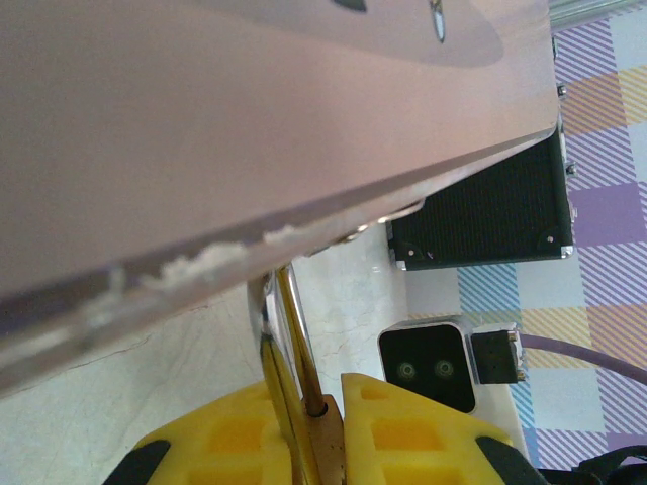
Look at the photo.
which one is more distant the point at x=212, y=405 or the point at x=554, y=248 the point at x=554, y=248
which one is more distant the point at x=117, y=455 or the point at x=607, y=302 the point at x=607, y=302
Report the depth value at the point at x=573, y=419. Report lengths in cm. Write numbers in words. fifty-seven centimetres
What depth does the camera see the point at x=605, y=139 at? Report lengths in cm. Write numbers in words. sixty centimetres
